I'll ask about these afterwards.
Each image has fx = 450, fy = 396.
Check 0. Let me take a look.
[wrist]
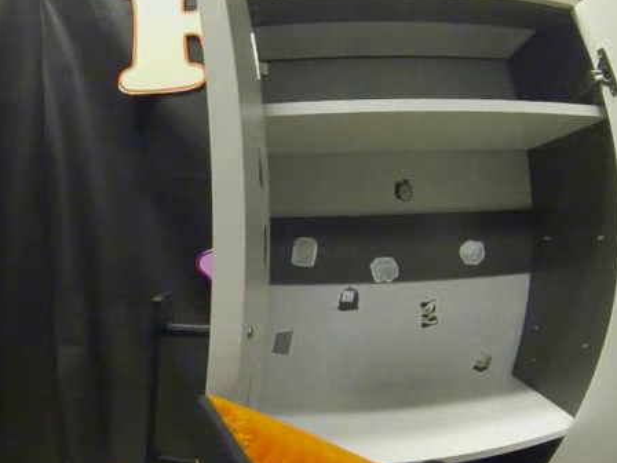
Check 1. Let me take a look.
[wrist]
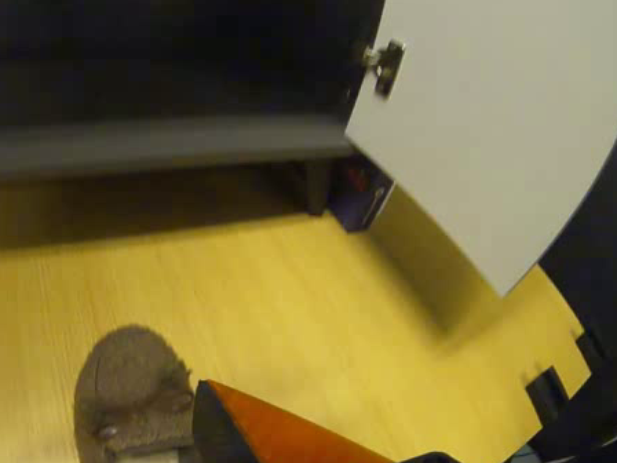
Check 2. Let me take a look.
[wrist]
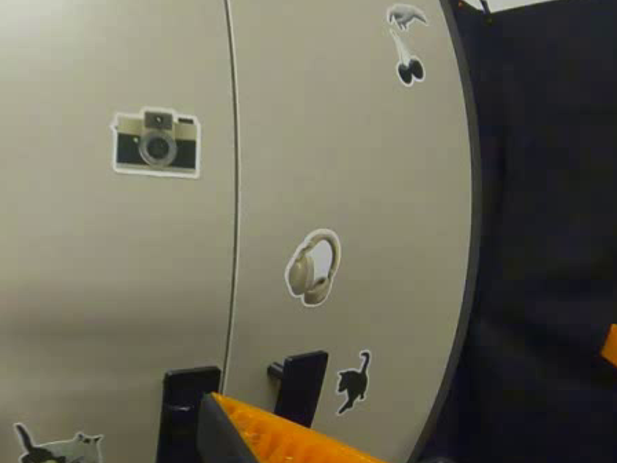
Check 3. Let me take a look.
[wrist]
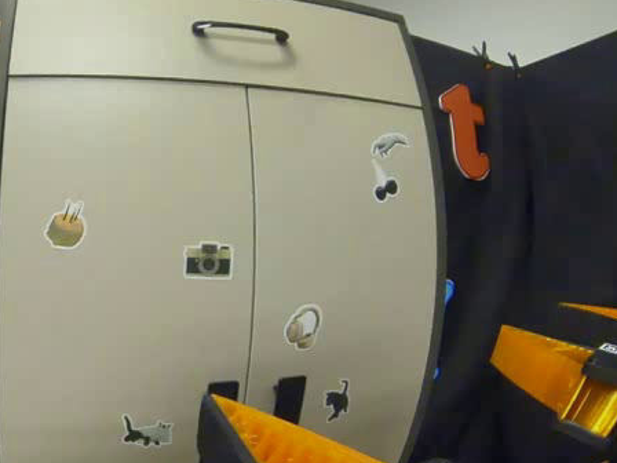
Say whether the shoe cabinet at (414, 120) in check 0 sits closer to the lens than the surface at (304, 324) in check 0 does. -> Yep.
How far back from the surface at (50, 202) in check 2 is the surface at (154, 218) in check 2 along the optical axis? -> 33 mm.
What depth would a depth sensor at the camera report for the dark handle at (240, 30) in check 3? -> 454 mm.
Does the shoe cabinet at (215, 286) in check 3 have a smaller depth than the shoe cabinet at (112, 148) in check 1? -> Nope.
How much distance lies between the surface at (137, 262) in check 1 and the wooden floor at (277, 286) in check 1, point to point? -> 147 mm.
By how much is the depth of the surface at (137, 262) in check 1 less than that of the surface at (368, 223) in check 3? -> 91 mm.
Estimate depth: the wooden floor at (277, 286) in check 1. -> 456 mm.
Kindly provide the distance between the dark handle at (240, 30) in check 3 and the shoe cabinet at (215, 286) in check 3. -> 317 mm.
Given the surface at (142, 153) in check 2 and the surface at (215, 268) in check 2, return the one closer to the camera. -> The surface at (142, 153) in check 2.
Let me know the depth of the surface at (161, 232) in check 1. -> 450 mm.
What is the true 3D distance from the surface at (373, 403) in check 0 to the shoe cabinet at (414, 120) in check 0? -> 476 mm.
